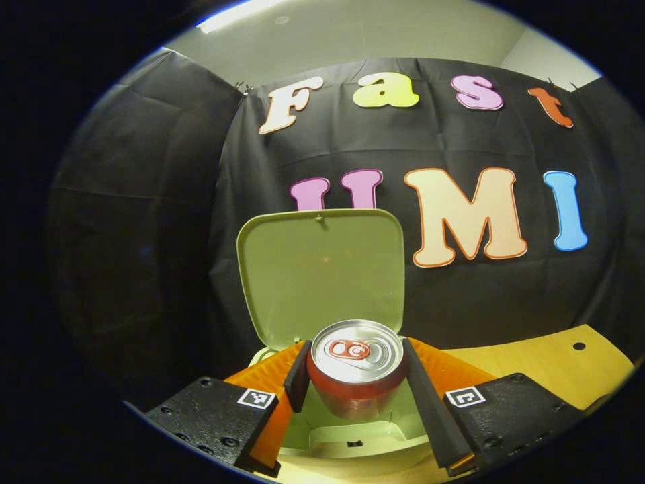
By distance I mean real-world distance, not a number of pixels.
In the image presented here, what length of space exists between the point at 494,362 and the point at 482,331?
129mm

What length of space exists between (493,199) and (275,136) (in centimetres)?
74.5

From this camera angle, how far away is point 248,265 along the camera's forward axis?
0.217m

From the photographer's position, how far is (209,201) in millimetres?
714

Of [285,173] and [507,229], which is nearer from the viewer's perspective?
[507,229]

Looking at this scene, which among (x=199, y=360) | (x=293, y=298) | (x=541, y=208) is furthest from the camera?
(x=199, y=360)

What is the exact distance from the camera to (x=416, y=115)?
0.512 meters

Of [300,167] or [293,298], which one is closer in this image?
[293,298]

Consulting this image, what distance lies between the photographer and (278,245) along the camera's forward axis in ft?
0.719

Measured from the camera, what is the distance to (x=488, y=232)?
435mm

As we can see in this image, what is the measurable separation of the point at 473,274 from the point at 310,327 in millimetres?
468

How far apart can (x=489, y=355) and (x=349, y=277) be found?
1.852 feet

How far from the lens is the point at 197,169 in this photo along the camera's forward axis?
63.0 cm

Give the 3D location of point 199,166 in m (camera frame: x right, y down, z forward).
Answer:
(-0.455, -0.301, 0.636)

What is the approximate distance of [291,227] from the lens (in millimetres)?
218

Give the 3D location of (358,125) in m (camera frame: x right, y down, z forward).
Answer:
(0.095, -0.414, 0.574)

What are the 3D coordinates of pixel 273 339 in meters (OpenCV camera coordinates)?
(-0.064, 0.132, 0.232)

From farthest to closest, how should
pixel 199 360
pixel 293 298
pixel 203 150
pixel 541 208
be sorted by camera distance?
pixel 203 150 > pixel 199 360 > pixel 541 208 > pixel 293 298

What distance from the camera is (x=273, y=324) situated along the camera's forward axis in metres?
0.229

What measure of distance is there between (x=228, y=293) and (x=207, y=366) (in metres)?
0.340

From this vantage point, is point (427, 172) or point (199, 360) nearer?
point (427, 172)

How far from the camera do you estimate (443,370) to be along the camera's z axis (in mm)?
78

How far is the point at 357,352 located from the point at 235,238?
726 mm
